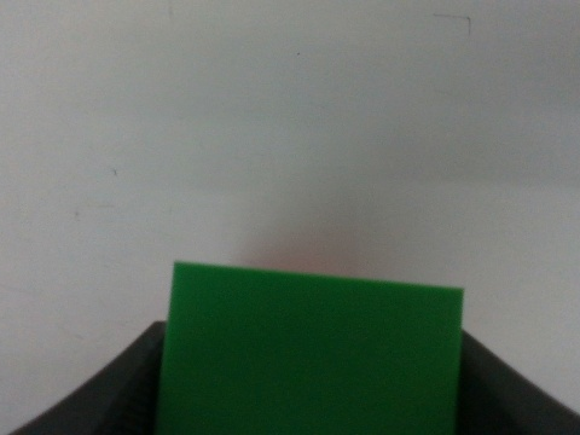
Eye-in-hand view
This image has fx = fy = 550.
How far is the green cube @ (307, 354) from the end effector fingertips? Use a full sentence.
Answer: Right now, the green cube @ (307, 354) is 0.024 m from the gripper tips.
